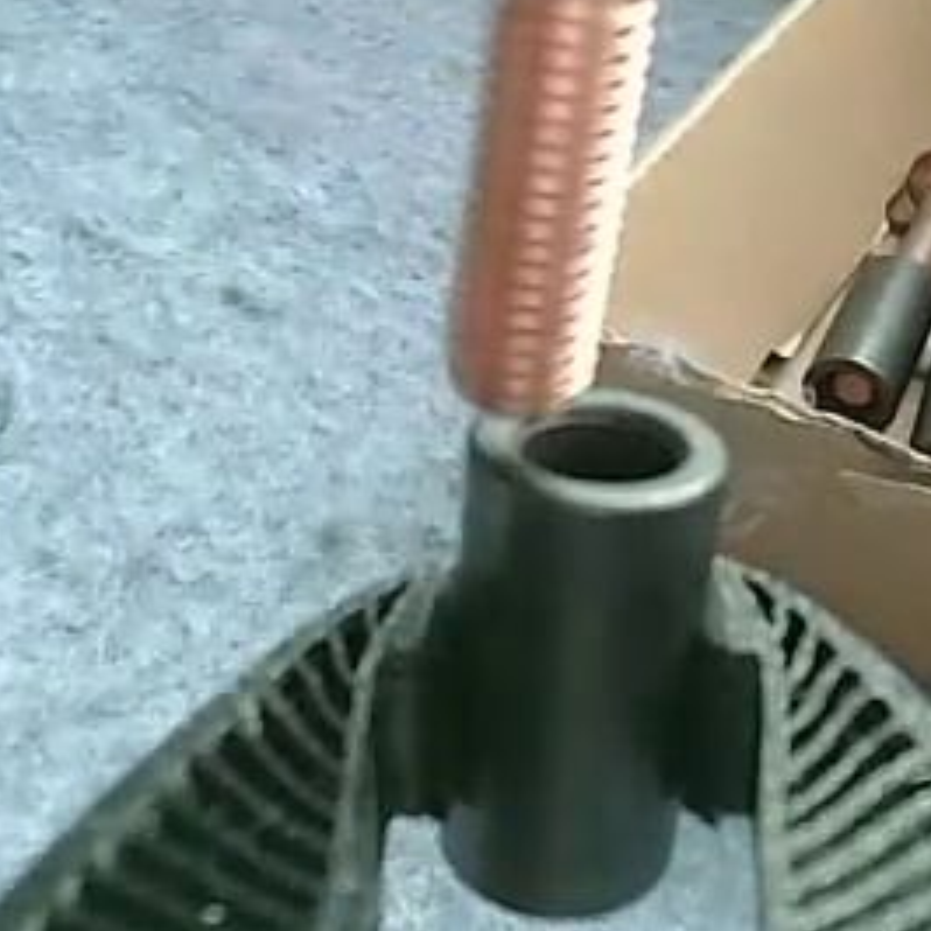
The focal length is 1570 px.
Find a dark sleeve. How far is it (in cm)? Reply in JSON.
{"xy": [586, 516], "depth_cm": 10.2}
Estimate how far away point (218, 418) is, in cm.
28.8
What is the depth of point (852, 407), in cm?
28.6
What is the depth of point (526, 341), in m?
0.100
